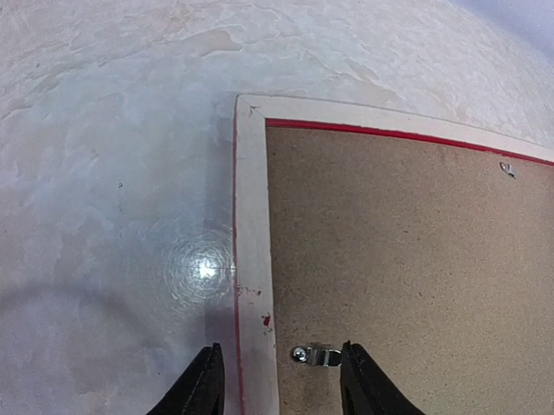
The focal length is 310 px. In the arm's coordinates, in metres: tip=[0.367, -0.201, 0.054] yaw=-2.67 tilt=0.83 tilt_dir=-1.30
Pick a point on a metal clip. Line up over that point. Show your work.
Metal clip: at (325, 358)
Where the gripper would land: (267, 350)
Offset right in the picture: about 0.029 m
Offset up in the picture: about -0.007 m
Picture right, in the arm's axes = (cos(yaw), sin(yaw)) = (cos(-2.67), sin(-2.67)) = (-0.891, -0.454)
Picture up, in the arm's axes = (-sin(yaw), cos(yaw)) = (0.454, -0.891)
Move = offset right * picture right + offset up * picture up = 0.029 * (-0.891, -0.454) + (-0.007) * (0.454, -0.891) = (-0.029, -0.007) m
Goal = tip + move = (0.367, -0.201) + (-0.029, -0.007) = (0.338, -0.208) m
Length of the move = sqrt((-0.029)^2 + (-0.007)^2) = 0.030 m
Lined up before the move (within 0.02 m)? 0.030 >= 0.02, so no
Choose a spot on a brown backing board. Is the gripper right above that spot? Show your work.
Brown backing board: at (412, 251)
Where the gripper would land: (267, 350)
Offset right in the picture: about 0.088 m
Offset up in the picture: about 0.046 m
Picture right, in the arm's axes = (cos(yaw), sin(yaw)) = (cos(-2.67), sin(-2.67)) = (-0.891, -0.454)
Picture up, in the arm's axes = (-sin(yaw), cos(yaw)) = (0.454, -0.891)
Move = offset right * picture right + offset up * picture up = 0.088 * (-0.891, -0.454) + 0.046 * (0.454, -0.891) = (-0.058, -0.081) m
Goal = tip + move = (0.367, -0.201) + (-0.058, -0.081) = (0.309, -0.282) m
Length of the move = sqrt((-0.058)^2 + (-0.081)^2) = 0.100 m
Lined up (within 0.02 m)? 0.100 >= 0.02, so no
